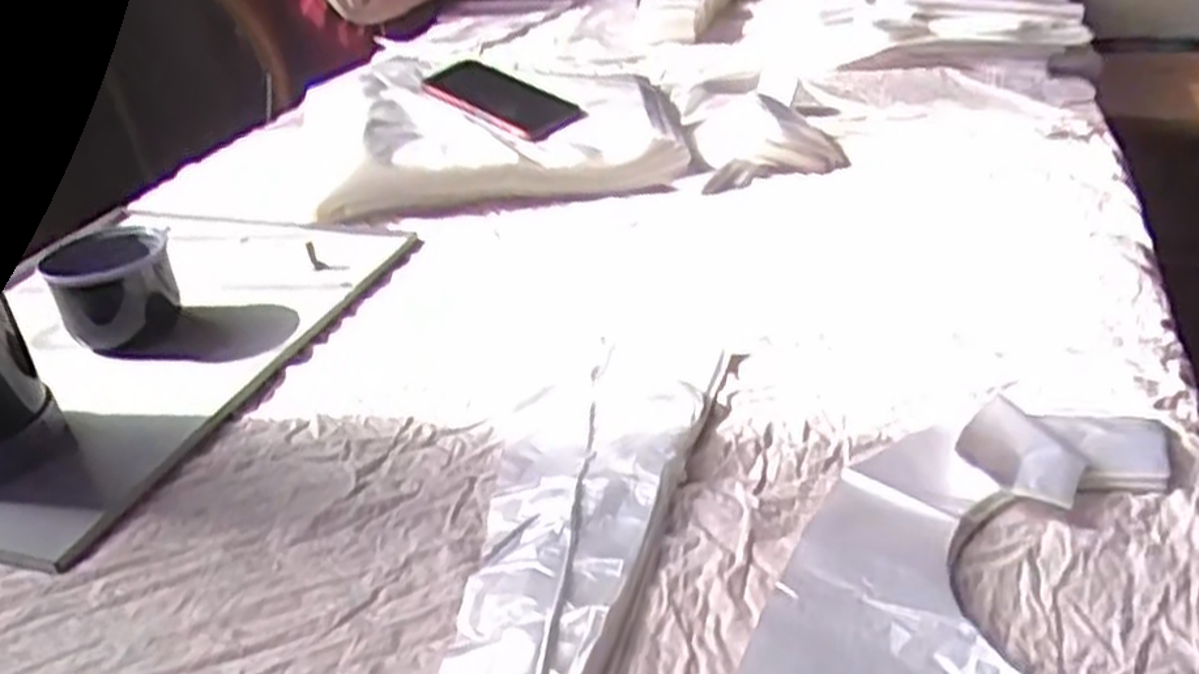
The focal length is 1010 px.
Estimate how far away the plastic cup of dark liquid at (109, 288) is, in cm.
79.2
